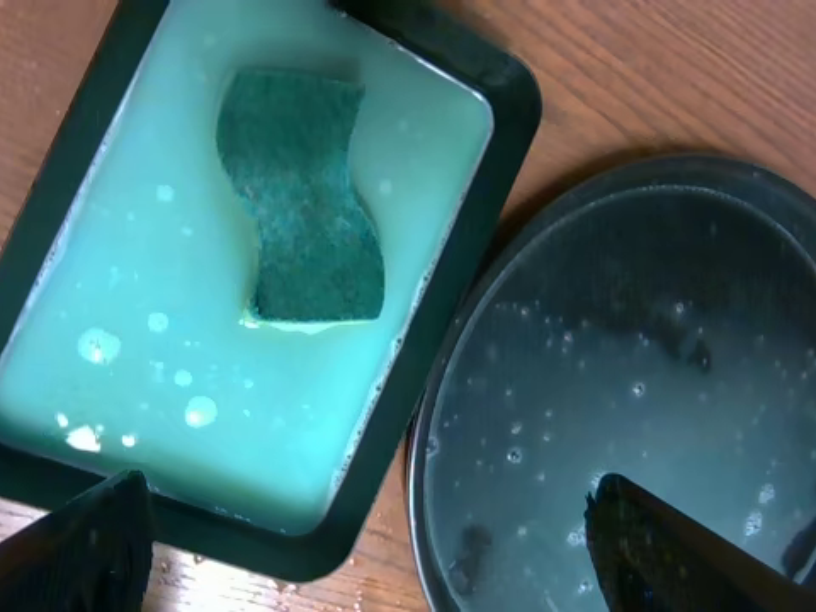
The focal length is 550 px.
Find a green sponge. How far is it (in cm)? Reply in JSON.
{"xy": [303, 211], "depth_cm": 25.2}
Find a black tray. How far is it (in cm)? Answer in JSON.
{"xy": [640, 374], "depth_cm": 34.2}
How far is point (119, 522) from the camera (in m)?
0.09
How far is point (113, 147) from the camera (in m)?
0.25
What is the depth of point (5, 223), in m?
0.25
